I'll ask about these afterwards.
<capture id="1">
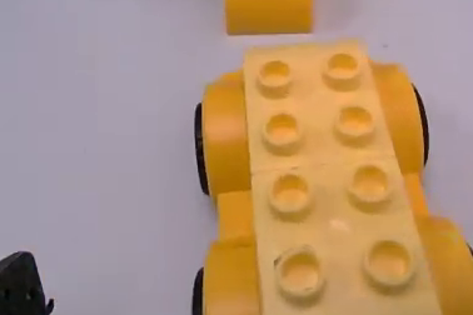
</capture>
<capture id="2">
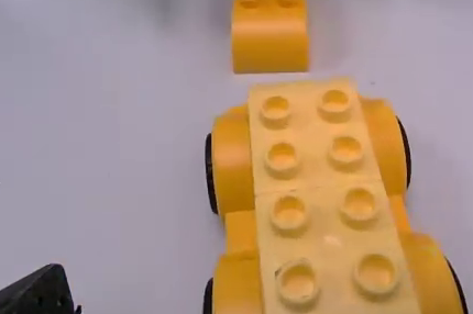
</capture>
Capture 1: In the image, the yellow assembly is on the right.
